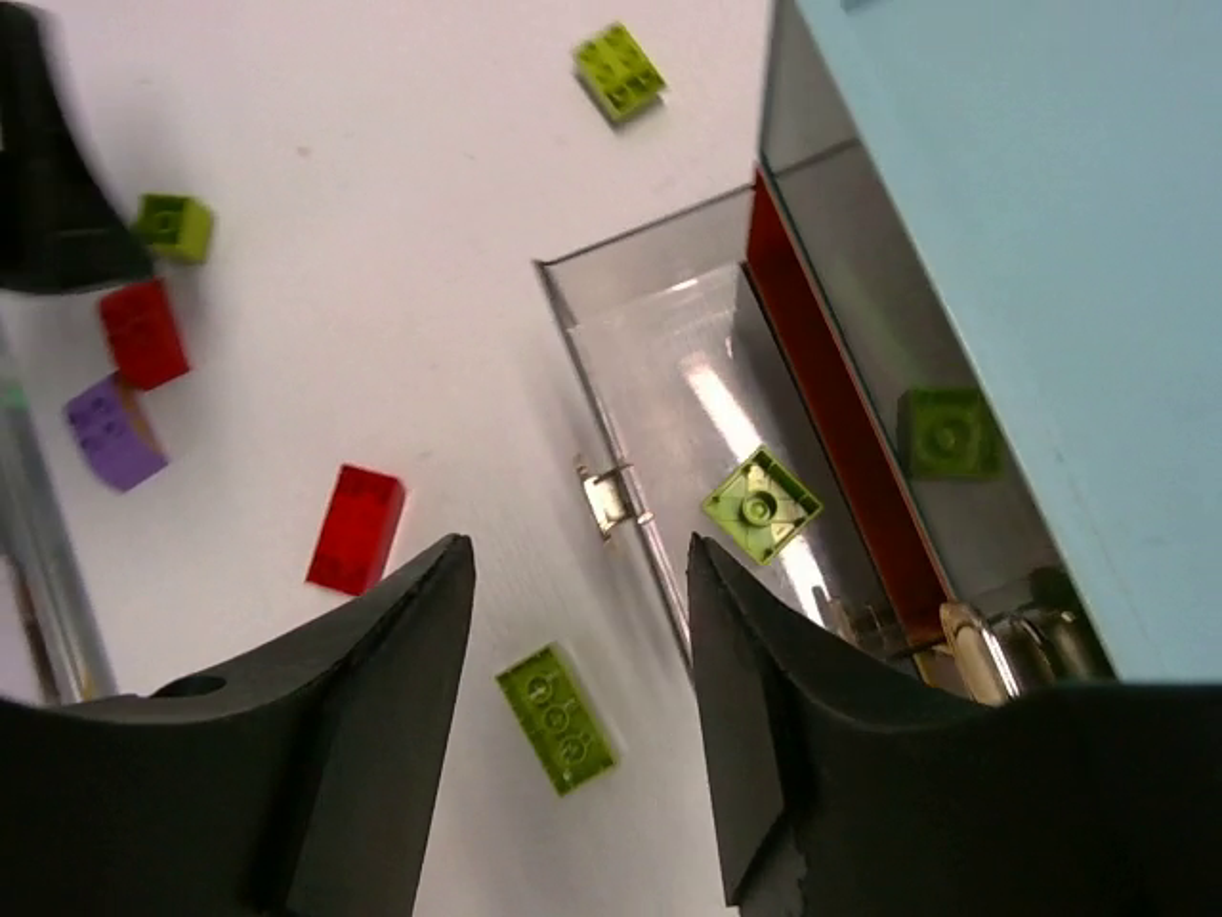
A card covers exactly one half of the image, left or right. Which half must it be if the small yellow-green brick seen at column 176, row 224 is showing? right
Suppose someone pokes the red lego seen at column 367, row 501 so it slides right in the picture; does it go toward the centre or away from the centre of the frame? toward the centre
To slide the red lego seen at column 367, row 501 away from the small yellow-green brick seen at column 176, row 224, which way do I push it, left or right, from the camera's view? right
